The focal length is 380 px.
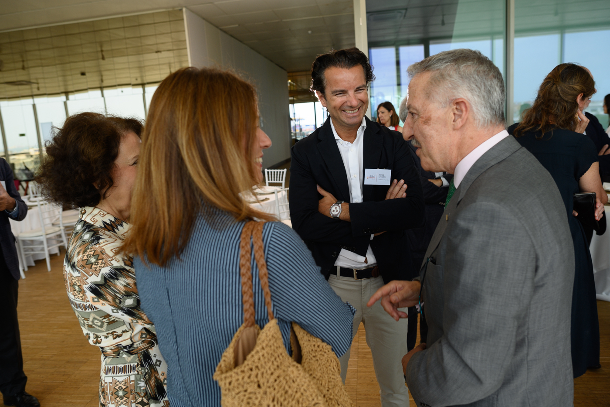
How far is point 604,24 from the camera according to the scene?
16.8 feet

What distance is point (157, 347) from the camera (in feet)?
4.01

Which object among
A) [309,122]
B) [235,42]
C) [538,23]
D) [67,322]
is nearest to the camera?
[67,322]

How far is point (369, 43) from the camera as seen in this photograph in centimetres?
566

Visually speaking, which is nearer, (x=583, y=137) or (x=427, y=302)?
(x=427, y=302)

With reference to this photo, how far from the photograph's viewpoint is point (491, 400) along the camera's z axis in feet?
2.93

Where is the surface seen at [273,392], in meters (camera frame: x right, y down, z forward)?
(-0.06, 0.34, 0.69)

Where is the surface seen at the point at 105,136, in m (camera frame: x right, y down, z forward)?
(-0.66, -0.22, 1.26)

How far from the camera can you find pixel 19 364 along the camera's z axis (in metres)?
2.56

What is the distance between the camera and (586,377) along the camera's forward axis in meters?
2.51

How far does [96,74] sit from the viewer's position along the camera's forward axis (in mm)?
8945

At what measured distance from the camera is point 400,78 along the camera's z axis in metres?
5.63

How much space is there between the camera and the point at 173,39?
835cm

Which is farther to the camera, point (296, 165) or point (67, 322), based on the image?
point (67, 322)

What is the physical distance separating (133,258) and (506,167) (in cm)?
98

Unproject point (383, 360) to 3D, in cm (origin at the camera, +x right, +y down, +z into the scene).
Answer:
(39, 78, 188)

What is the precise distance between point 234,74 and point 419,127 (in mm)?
540

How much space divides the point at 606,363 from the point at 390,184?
7.28ft

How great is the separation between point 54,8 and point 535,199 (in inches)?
368

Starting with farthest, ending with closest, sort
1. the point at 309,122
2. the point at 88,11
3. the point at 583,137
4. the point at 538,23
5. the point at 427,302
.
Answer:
1. the point at 309,122
2. the point at 88,11
3. the point at 538,23
4. the point at 583,137
5. the point at 427,302

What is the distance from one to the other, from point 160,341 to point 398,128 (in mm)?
4794

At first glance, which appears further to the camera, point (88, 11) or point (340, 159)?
point (88, 11)

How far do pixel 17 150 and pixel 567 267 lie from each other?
38.6 feet
